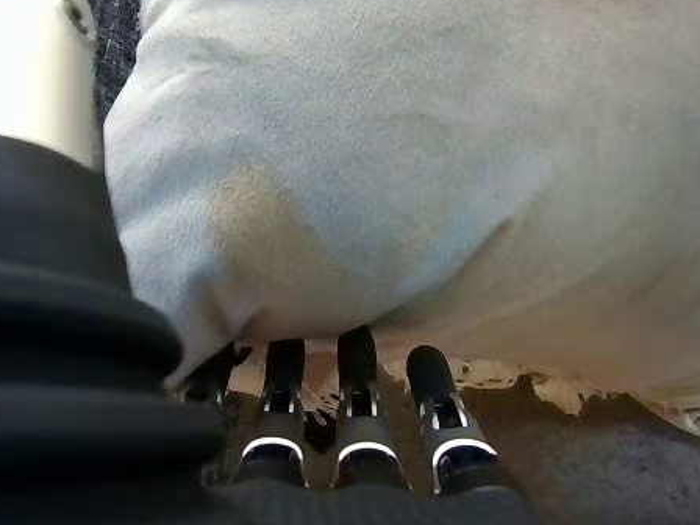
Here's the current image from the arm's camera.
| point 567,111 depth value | 13.8 cm. |
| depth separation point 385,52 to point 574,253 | 3.8 cm. |
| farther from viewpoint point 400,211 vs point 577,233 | Point 577,233. |
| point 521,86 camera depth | 13.0 cm. |
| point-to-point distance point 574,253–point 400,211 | 6.4 cm. |
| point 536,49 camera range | 13.1 cm. |
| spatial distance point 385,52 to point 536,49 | 4.3 cm. |
